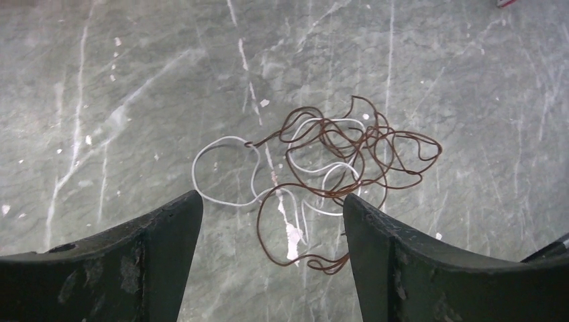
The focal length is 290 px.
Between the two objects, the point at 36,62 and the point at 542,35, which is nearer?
the point at 36,62

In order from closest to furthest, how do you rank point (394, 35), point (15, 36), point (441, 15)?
point (15, 36) → point (394, 35) → point (441, 15)

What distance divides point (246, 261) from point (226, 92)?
148 millimetres

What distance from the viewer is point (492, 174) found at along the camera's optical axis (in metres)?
0.369

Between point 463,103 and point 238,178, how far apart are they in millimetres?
305

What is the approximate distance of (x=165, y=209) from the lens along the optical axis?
0.111 m

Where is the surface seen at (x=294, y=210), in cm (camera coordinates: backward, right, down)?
(-26.7, 1.0, 4.4)

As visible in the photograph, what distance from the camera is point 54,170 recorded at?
206 mm

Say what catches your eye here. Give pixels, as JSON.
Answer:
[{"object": "thin white wire", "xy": [225, 139]}]

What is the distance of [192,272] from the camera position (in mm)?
231

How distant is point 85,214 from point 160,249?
0.152 m

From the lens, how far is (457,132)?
35.5 cm

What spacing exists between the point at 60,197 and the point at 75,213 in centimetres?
1.5

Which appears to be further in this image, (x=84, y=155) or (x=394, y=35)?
(x=394, y=35)

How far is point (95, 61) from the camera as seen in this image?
0.733 feet

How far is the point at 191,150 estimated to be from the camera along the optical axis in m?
0.241

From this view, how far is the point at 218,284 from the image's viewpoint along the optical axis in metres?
0.237

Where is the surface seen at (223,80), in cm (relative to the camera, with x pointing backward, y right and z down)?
(-25.8, -5.4, -7.3)
